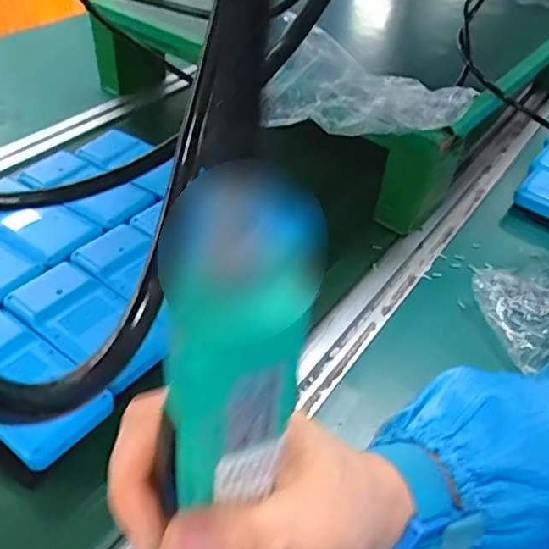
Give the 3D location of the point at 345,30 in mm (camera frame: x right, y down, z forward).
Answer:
(335, -1157, 2731)

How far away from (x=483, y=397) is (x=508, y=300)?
311mm

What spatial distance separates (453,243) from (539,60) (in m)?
0.499

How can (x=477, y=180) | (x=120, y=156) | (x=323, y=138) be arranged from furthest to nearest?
(x=477, y=180), (x=120, y=156), (x=323, y=138)

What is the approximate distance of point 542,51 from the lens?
907mm

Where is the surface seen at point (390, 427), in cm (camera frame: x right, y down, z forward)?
(5.6, 7.4, 28.8)

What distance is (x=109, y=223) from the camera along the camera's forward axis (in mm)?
582

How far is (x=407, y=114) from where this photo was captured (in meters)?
0.533

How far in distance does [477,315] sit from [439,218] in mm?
159

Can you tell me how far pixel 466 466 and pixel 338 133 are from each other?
33.1cm

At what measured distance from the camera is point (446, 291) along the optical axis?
569 millimetres

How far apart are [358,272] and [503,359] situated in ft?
0.510

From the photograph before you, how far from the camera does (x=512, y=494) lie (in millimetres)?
255

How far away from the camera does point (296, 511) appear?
184 mm

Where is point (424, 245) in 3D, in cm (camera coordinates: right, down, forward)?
(16.1, -3.2, 63.2)

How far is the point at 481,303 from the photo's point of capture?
0.547 metres

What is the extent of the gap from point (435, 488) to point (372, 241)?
393 mm

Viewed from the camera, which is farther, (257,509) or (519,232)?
(519,232)

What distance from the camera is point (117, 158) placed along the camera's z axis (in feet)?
2.198

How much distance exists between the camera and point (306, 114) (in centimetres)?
48.4

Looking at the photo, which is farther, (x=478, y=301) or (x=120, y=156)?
(x=120, y=156)

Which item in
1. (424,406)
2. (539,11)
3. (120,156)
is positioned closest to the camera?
(424,406)

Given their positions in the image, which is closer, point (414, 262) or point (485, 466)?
point (485, 466)
